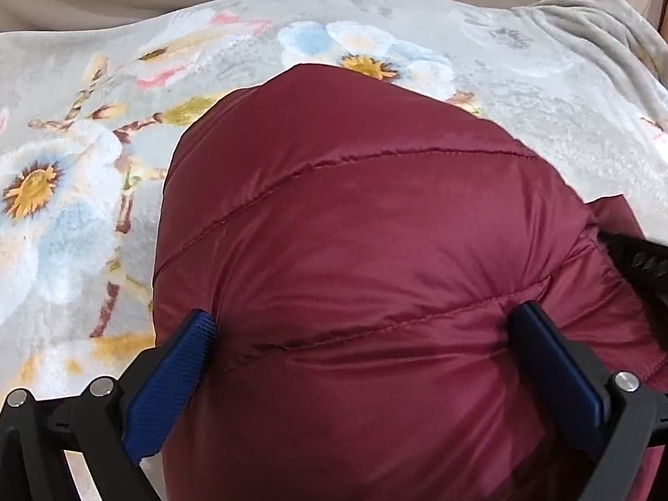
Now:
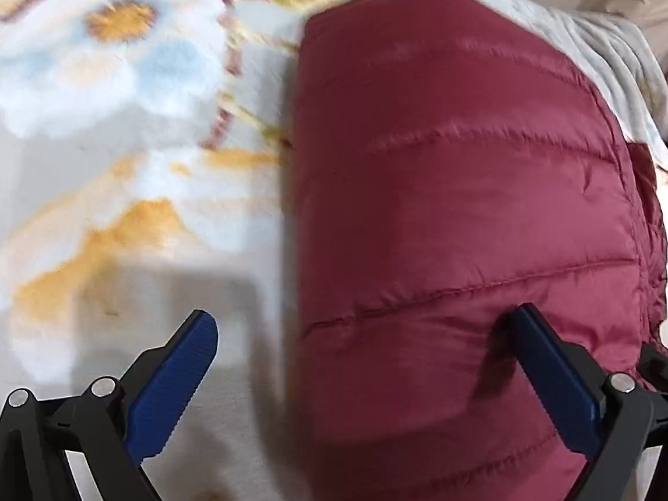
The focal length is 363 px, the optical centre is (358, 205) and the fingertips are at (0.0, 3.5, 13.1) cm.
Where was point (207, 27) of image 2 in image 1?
[103, 177]
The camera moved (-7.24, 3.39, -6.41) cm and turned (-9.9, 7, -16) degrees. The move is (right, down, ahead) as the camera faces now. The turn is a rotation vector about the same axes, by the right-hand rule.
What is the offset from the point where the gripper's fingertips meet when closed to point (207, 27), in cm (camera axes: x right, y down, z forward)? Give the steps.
In image 1: (103, 177)
Lens distortion: too large to triangulate
Depth by eye: about 24.1 cm
Right of the camera: about -11.8 cm
Down from the camera: about -13.9 cm
From the fingertips = (right, down, depth) - fingertips = (-11.8, -13.9, 24.1) - (0.0, 3.5, 13.1) = (-11.8, -17.4, 11.0) cm
Between the fingers? no
